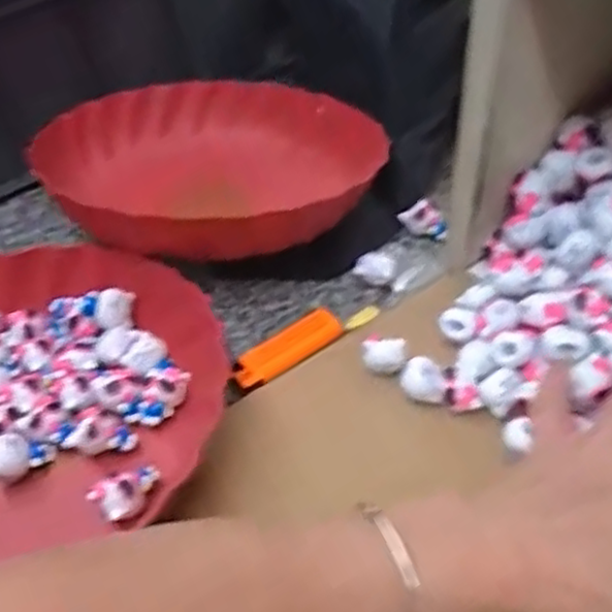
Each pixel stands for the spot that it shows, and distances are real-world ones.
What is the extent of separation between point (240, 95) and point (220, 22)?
83 millimetres

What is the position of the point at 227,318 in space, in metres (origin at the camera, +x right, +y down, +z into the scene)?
(-0.053, 0.008, 0.492)

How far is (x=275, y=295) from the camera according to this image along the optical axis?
501 millimetres

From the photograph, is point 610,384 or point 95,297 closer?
point 610,384

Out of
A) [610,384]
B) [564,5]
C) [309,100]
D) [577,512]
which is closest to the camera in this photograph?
[577,512]

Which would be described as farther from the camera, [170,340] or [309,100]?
[309,100]

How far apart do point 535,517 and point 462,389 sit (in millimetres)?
105

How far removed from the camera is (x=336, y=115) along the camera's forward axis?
613 millimetres

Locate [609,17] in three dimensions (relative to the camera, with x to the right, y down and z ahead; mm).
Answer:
(182, -174, 441)

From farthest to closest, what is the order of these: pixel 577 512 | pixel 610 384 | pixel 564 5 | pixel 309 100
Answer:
pixel 309 100
pixel 564 5
pixel 610 384
pixel 577 512

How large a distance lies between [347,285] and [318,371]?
80mm

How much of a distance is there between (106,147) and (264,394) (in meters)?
0.267

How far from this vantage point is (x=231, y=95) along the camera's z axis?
2.040 feet

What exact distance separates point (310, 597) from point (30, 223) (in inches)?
16.91

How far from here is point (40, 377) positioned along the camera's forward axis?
1.460 ft

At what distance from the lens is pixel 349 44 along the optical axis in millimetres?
588

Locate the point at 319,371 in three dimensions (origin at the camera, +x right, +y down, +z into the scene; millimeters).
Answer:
(8, 40, 449)

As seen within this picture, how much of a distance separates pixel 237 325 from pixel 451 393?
0.515ft

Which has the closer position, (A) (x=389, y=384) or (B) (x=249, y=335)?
(A) (x=389, y=384)

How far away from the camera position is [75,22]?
571 mm

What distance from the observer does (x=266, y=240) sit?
0.455 m

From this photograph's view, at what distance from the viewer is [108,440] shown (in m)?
0.411

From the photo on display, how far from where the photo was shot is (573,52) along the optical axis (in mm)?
447
